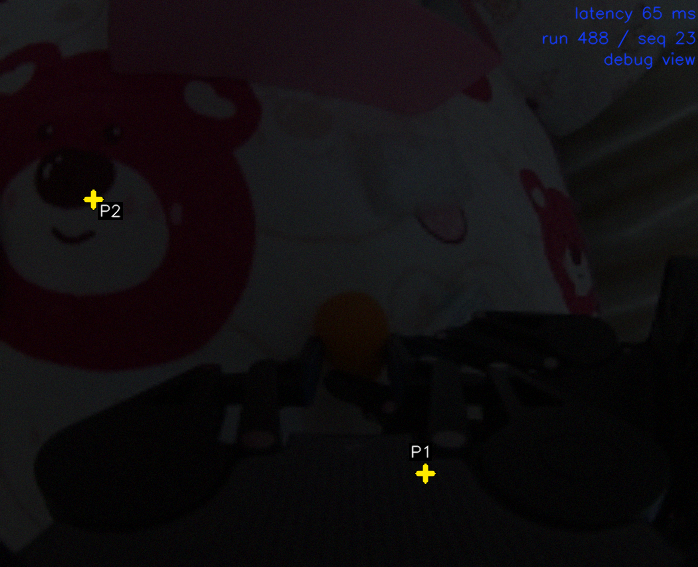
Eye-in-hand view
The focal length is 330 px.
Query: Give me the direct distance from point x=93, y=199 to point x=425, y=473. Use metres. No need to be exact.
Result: Point x=93, y=199 and point x=425, y=473 sit about 0.19 m from each other.
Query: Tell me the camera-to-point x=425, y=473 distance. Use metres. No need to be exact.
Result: Point x=425, y=473 lies at roughly 0.05 m from the camera.
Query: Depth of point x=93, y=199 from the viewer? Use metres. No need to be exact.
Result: Measured from the camera, point x=93, y=199 is 0.13 m away.
